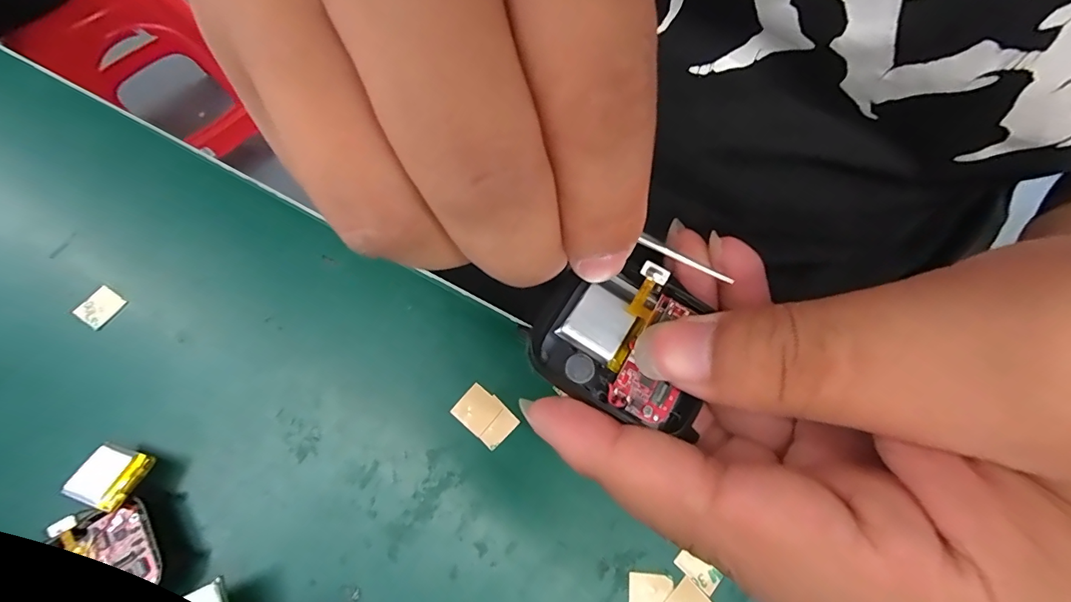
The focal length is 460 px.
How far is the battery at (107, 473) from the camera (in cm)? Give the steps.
Endpoints: (61, 493), (155, 458)
Physical span ~ 3.4 cm
Span in the image = sqrt((155 - 61)**2 + (493 - 458)**2) = 100 px
Distance from the camera = focal length * physical span / span in the image = 460 * 3.4 / 100 = 15.6 cm
